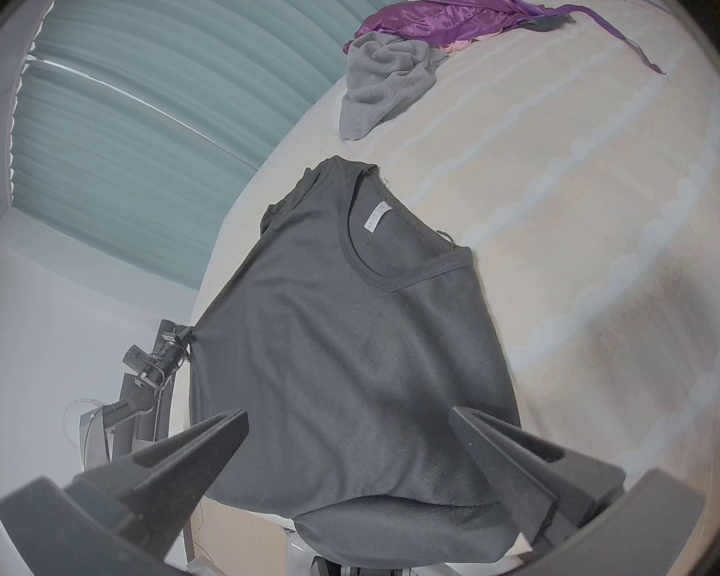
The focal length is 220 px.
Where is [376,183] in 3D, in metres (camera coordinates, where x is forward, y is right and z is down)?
(0.235, 0.019, -0.115)

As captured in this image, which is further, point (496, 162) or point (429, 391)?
point (496, 162)

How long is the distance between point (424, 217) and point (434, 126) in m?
0.136

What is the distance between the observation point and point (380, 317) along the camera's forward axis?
16.6cm

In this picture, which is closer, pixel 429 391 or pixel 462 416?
pixel 462 416

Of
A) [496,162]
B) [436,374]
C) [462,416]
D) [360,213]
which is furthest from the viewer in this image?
[360,213]

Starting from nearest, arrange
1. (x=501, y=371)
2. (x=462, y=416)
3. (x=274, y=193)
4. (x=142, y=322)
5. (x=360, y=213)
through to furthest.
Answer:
(x=462, y=416) < (x=501, y=371) < (x=360, y=213) < (x=274, y=193) < (x=142, y=322)

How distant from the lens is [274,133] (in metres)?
1.292

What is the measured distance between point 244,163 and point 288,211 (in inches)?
57.77

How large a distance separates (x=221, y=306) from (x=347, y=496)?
492 mm

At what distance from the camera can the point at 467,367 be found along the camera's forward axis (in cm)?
11.1

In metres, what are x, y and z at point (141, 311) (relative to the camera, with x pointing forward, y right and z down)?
(1.620, -2.206, 0.198)

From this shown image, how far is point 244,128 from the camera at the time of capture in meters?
1.203

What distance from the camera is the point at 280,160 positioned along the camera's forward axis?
0.735 meters

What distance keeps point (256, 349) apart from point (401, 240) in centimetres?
23.2

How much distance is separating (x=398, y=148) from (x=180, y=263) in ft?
8.370

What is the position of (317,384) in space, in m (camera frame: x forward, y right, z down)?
(0.178, -0.036, 0.083)

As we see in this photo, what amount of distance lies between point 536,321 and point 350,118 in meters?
0.391

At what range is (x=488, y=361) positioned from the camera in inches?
4.14

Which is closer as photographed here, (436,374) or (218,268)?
(436,374)

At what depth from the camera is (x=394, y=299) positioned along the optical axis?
163 mm

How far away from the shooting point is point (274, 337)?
253 mm

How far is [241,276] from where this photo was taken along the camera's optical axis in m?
0.432
